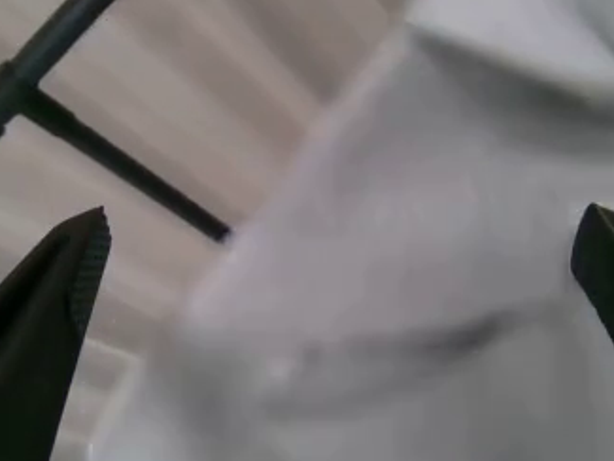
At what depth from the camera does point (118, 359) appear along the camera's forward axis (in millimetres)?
1512

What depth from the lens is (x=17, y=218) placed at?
3.956 feet

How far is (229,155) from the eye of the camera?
52.45 inches

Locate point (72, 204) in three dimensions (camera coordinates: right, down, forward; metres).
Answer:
(-0.469, -0.051, 1.209)

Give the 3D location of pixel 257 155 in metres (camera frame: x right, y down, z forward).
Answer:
(-0.109, -0.166, 1.361)

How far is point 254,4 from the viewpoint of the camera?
113.6cm

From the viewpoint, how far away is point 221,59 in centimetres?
118.3

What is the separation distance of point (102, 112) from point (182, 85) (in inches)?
6.29

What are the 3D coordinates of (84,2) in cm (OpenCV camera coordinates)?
(-15.5, -15.9, 42.0)

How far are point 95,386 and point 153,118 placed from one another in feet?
2.36

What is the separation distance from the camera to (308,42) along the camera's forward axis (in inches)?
48.47

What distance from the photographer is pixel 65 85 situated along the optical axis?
109.1 cm

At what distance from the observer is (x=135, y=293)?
1.44 metres

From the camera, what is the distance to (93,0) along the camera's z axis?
422 millimetres
